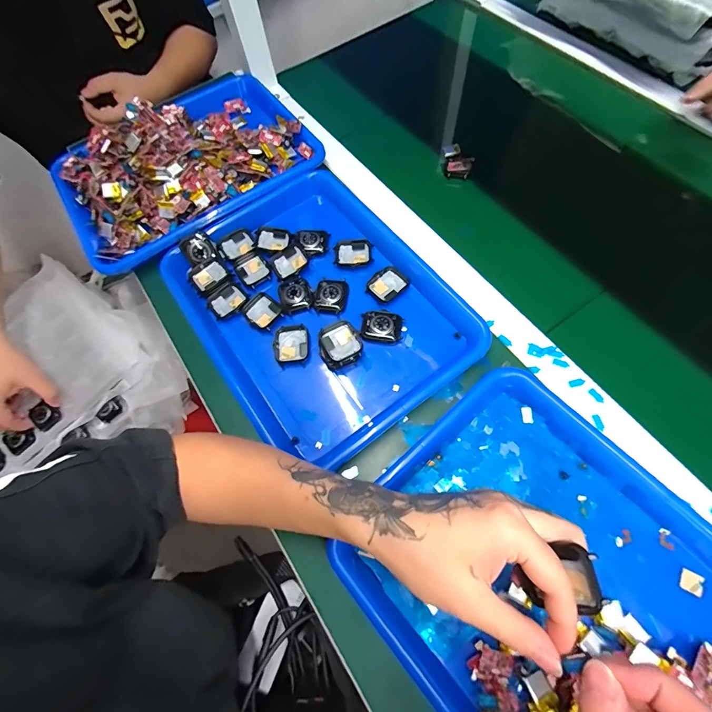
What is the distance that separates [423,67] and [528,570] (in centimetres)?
95.5

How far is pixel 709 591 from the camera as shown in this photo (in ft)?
0.96

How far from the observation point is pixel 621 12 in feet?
1.74

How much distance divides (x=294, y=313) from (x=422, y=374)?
0.16 metres

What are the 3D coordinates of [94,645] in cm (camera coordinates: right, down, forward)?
(-16.9, 18.7, 23.7)

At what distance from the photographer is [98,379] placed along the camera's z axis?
1.912 ft

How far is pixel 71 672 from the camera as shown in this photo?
0.716ft

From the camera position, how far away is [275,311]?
0.42 m

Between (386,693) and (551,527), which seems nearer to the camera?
(551,527)

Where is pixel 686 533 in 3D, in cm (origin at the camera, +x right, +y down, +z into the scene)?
(27.8, 14.9, 30.8)

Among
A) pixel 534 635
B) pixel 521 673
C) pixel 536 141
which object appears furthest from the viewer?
pixel 536 141

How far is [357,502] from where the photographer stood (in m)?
0.24

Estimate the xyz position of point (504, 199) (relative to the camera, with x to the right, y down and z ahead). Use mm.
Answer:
(653, -688, 1615)

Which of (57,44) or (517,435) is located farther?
(57,44)

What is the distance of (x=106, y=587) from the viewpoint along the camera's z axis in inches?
10.25

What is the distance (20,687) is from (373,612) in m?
0.23

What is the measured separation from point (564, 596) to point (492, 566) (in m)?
0.04

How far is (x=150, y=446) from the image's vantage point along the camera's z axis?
311mm

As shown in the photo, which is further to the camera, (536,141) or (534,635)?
(536,141)

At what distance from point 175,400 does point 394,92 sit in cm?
78.8

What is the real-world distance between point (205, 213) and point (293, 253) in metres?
0.12

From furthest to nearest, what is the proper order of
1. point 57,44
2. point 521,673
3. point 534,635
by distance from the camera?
point 57,44
point 521,673
point 534,635

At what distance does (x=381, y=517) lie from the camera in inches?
9.17
